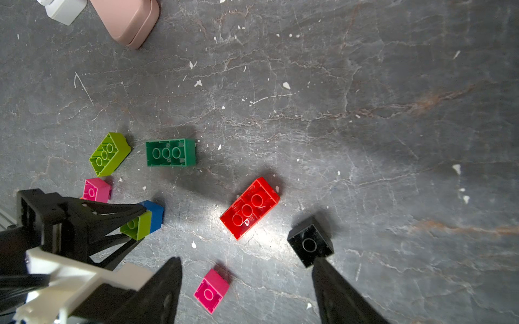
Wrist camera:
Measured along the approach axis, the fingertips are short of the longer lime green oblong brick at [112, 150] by 18 cm.
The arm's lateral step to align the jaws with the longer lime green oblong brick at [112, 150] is 20 cm left.
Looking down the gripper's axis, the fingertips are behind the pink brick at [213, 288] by 7 cm.
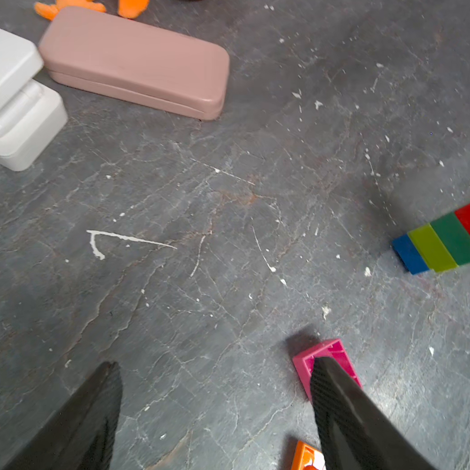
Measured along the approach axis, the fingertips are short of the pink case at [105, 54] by 23 cm.
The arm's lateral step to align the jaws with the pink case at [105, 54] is 10 cm left.
